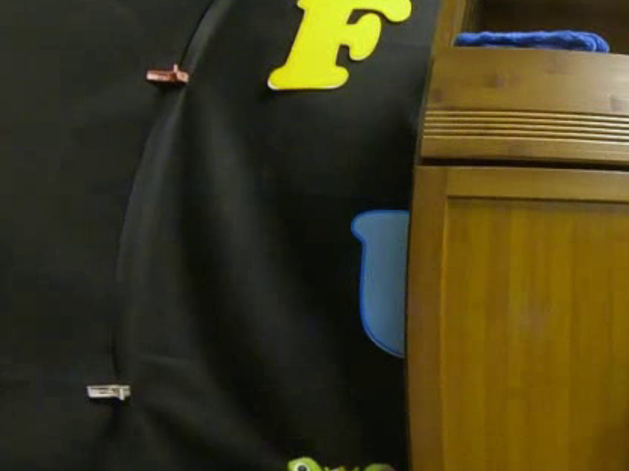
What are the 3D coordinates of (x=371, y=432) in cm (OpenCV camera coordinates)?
(8.2, 43.8, 89.9)

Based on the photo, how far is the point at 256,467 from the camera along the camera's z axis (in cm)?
94.8

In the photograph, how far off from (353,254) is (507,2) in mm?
673

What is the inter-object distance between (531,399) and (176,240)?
833 mm

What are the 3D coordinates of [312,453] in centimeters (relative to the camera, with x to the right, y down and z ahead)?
(-4.8, 49.6, 92.9)

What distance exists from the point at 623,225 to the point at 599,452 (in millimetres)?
257

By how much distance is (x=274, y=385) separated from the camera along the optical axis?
959 millimetres

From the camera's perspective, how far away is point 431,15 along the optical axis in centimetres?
105.1

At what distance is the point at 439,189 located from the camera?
0.451 metres

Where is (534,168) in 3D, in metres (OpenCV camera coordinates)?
(0.204, -0.075, 0.419)

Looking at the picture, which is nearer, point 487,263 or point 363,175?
point 487,263

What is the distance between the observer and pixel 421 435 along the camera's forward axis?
0.416m

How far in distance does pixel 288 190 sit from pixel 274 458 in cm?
62.1

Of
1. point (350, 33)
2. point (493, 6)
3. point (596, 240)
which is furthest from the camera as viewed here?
point (350, 33)

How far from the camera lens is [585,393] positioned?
371 mm

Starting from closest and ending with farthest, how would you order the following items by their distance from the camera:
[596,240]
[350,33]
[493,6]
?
1. [596,240]
2. [493,6]
3. [350,33]

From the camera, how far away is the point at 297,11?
1124mm

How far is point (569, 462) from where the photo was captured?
366mm

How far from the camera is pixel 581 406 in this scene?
370mm

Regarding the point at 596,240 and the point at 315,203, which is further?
the point at 315,203

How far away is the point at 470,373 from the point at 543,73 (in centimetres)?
35.8

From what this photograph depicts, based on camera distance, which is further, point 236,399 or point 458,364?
point 236,399

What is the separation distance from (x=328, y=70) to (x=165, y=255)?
1.860ft
